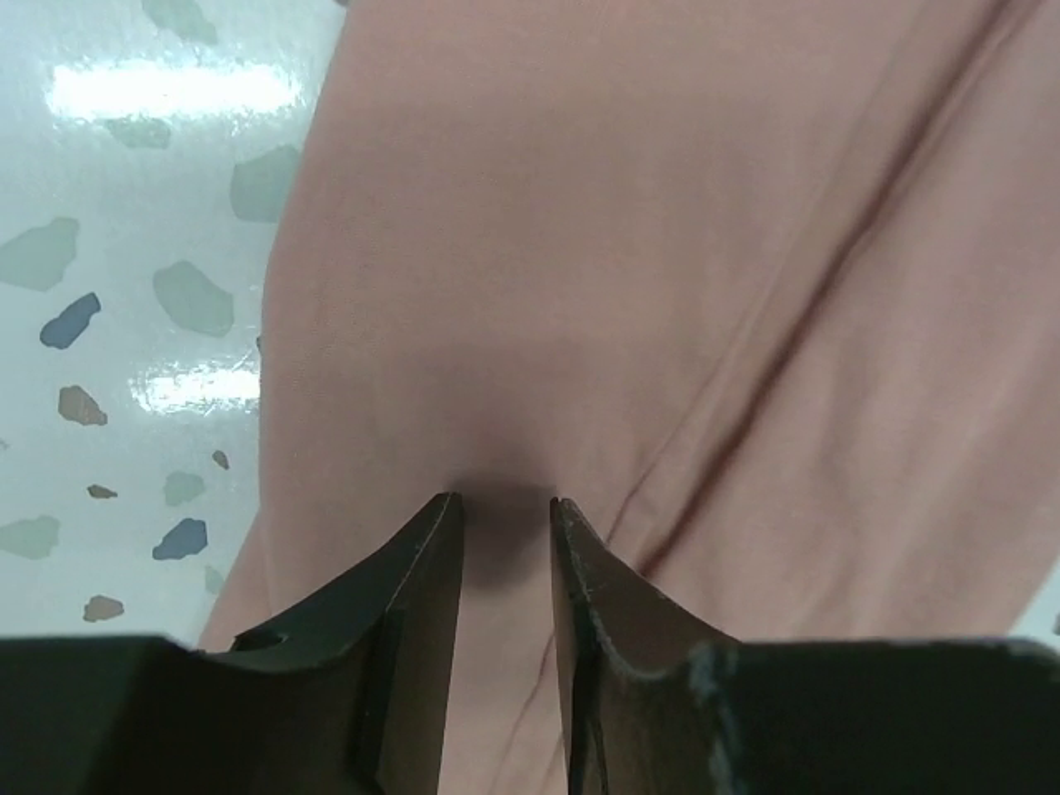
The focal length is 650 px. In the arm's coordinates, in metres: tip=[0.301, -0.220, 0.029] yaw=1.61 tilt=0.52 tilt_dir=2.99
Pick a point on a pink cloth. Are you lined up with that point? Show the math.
Pink cloth: at (701, 269)
Where the gripper would land: (501, 483)
Gap right in the image: about 0.047 m
Gap up in the image: about 0.052 m
Image right, in the arm's axes = (cos(yaw), sin(yaw)) = (cos(1.61), sin(1.61)) = (-0.039, 0.999)
Image up, in the arm's axes = (-sin(yaw), cos(yaw)) = (-0.999, -0.039)
Move = gap right * image right + gap up * image up = 0.047 * (-0.039, 0.999) + 0.052 * (-0.999, -0.039) = (-0.054, 0.045) m
Target = tip + move = (0.301, -0.220) + (-0.054, 0.045) = (0.247, -0.175) m
Length of the move = sqrt((-0.054)^2 + 0.045^2) = 0.070 m
Lined up (within 0.02 m)? 0.070 >= 0.02, so no
